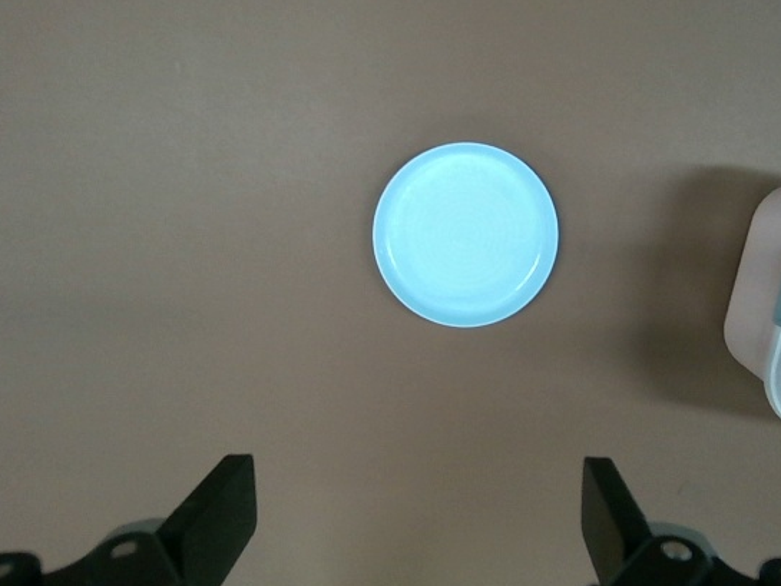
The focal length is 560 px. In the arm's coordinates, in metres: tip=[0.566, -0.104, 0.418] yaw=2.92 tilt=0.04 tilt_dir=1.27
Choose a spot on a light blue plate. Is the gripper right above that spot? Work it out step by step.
Light blue plate: pixel (466, 215)
Going straight down, the gripper lands at: (444, 287)
Gap right in the picture ≈ 0.024 m
Gap up in the picture ≈ 0.073 m
Picture right, in the arm's axes = (cos(yaw), sin(yaw)) = (cos(2.92), sin(2.92)) = (-0.976, 0.220)
Picture up, in the arm's axes = (-sin(yaw), cos(yaw)) = (-0.220, -0.976)
Move = gap right × picture right + gap up × picture up = 0.024 × (-0.976, 0.220) + 0.073 × (-0.220, -0.976) = (-0.039, -0.066) m
Target = tip + move = (0.566, -0.104) + (-0.039, -0.066) = (0.527, -0.170) m
Distance to move = √((-0.039)² + (-0.066)²) = 0.077 m
Lined up (within 0.02 m)? 0.077 ≥ 0.02, so no
